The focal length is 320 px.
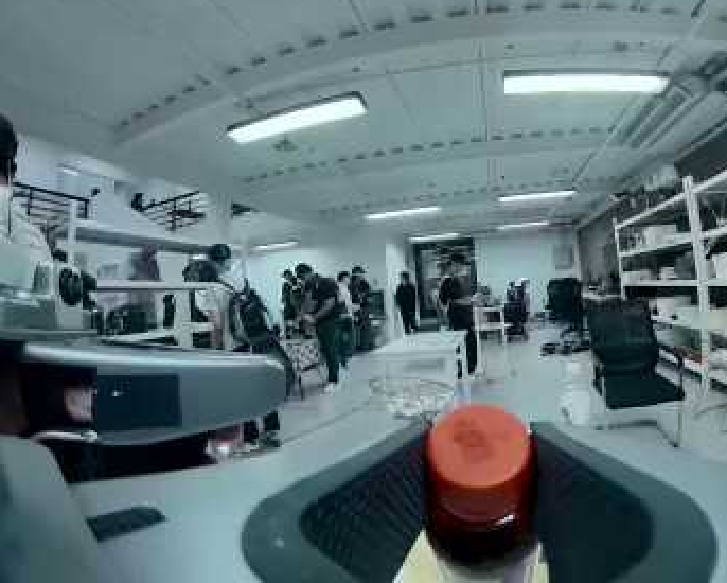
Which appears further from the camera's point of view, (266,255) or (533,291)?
(266,255)

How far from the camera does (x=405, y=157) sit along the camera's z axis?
140.29 inches

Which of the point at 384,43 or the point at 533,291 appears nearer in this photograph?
the point at 384,43

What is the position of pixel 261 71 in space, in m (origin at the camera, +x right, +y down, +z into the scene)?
(-0.807, -1.488, 2.041)

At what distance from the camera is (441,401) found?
191.2cm

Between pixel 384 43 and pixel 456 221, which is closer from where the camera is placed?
pixel 384 43

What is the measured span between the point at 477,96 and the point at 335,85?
1.20 m

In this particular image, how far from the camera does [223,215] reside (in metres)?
4.16

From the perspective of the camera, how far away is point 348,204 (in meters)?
5.38

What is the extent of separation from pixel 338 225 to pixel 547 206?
3.37 metres

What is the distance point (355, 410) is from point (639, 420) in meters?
2.62

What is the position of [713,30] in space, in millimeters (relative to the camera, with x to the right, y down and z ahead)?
(2031, -1697, 803)

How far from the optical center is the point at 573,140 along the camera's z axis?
2773mm

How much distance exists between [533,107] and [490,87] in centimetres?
55.9

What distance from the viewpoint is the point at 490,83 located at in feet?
7.07

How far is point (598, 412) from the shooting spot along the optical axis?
202.6 cm

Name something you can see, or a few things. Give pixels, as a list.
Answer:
- bottle (477,507)

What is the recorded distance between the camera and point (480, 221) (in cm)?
453.7
